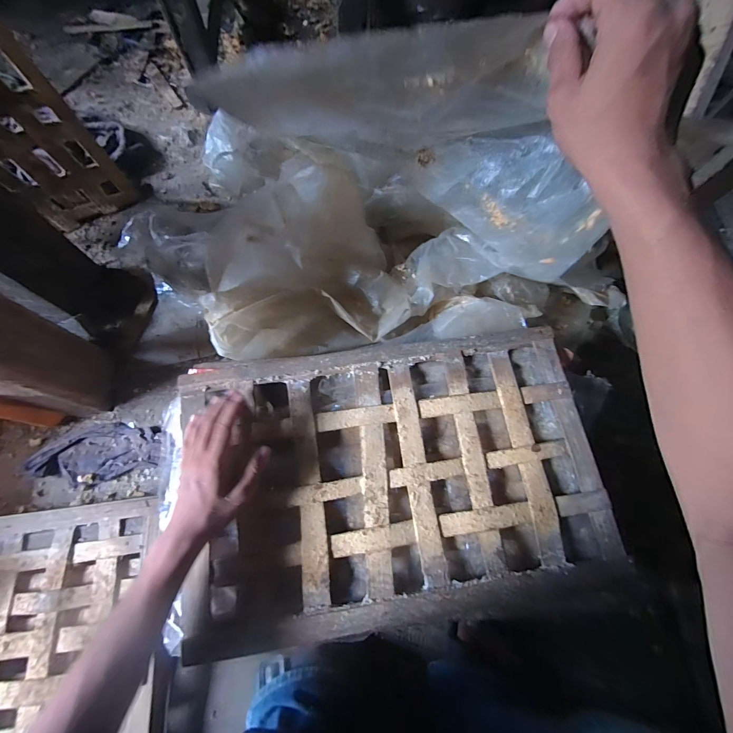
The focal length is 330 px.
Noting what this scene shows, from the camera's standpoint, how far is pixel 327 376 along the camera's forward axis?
18.46 inches

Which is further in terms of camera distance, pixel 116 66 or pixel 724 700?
pixel 116 66

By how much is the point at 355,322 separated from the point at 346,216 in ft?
0.557

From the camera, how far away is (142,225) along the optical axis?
0.603 metres

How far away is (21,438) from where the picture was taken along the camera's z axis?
58.8cm

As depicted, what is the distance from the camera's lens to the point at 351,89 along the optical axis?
30.2 centimetres

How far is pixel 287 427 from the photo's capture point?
440 mm

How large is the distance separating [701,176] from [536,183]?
292 mm

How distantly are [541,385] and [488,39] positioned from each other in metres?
0.391

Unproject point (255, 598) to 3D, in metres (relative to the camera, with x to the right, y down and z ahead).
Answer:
(-0.128, 0.268, 0.378)

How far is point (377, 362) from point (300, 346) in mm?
159

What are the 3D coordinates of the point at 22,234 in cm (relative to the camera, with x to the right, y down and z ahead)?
(-53.9, -20.7, 51.3)

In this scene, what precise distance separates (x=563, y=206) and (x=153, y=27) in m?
1.194

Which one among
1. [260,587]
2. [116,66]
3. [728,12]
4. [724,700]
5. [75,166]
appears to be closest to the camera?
[724,700]

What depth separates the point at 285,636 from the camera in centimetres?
36.3

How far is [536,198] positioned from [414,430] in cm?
35.0

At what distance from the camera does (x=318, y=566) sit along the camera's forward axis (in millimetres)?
391

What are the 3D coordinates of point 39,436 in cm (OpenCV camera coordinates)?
(-57.3, 12.3, 57.4)

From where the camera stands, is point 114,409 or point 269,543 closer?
point 269,543

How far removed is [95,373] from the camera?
0.575 meters

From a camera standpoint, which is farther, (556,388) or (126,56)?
(126,56)

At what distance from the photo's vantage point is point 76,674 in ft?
0.928

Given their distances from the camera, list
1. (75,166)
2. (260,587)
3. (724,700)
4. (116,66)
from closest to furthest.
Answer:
1. (724,700)
2. (260,587)
3. (75,166)
4. (116,66)
